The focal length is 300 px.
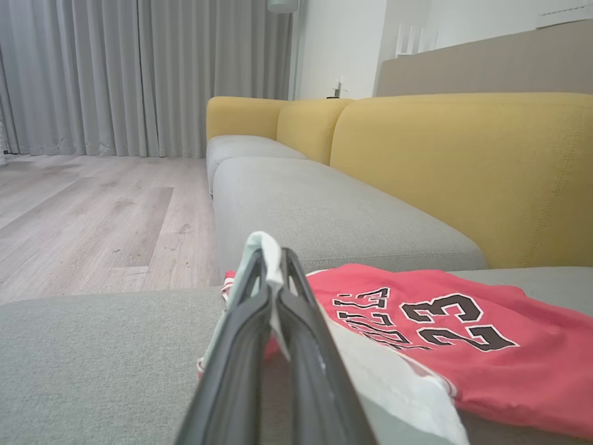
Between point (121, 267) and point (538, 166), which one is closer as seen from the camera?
point (538, 166)

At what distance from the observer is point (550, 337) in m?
0.293

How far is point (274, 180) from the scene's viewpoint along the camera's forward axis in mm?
993

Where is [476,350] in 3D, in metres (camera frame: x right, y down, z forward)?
(0.158, 0.112, 0.268)

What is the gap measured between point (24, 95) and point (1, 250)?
2.539 meters

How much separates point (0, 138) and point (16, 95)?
713mm

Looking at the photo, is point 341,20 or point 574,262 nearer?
point 574,262

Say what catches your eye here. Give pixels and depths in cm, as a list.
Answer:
- garment (496, 352): 26.2 cm

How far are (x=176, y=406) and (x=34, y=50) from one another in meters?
3.772

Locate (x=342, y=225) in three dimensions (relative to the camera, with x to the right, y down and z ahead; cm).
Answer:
(9.8, 0.6, 66.2)

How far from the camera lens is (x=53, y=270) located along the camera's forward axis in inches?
38.63

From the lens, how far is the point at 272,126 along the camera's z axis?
265.3cm

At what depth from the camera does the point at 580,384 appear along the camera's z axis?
0.751 ft

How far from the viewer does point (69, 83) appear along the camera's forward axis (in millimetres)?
2762

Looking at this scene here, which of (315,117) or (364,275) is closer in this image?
(364,275)

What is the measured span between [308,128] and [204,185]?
0.904m

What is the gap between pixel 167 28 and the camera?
289.4cm

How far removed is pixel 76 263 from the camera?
1.044 meters
